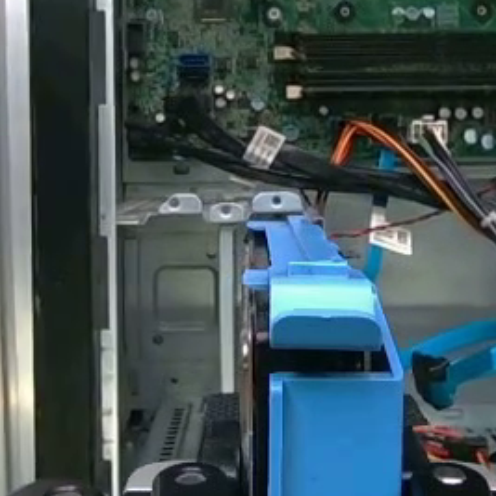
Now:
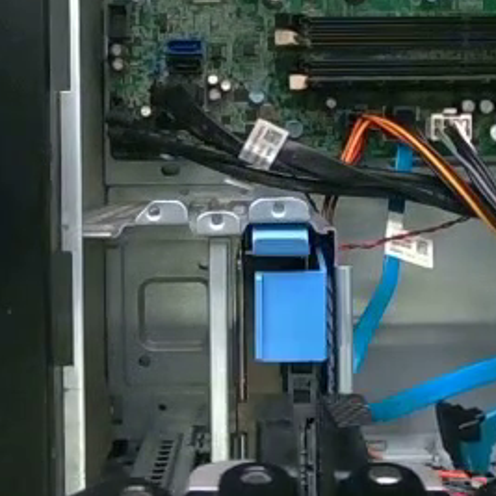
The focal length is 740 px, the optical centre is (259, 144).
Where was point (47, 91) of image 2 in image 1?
[88, 105]
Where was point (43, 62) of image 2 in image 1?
[85, 81]
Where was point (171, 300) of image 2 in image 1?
[182, 285]
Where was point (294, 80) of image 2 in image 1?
[290, 90]
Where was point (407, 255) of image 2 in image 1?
[389, 244]
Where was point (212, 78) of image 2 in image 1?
[218, 89]
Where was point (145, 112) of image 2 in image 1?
[159, 118]
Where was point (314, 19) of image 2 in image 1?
[309, 36]
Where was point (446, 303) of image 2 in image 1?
[427, 288]
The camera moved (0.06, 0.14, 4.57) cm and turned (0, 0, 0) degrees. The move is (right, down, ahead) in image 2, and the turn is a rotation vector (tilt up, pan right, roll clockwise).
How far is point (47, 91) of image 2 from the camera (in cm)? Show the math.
In image 1: (88, 105)
Lens distortion: small
Corrected for the turn = (88, 105) rotated by (0, 0, 0) degrees = (88, 105)
Disparity in x = 88 − 47 = 41 px
Pixels from centre = 88 − 259 = -171 px
Depth = (focal length × move right − pixels from centre × move ahead) / disparity = (740 × 0.06 − (-171) × 4.57) / 41 = (44.4 − (-781.47)) / 41 = 825.87 / 41 = 20.1 cm
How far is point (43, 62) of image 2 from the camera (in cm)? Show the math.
In image 1: (85, 81)
Lens distortion: small
Corrected for the turn = (85, 81) rotated by (0, 0, 0) degrees = (85, 81)
Disparity in x = 85 − 43 = 42 px
Pixels from centre = 85 − 259 = -174 px
Depth = (focal length × move right − pixels from centre × move ahead) / disparity = (740 × 0.06 − (-174) × 4.57) / 42 = (44.4 − (-795.18)) / 42 = 839.58 / 42 = 20.0 cm
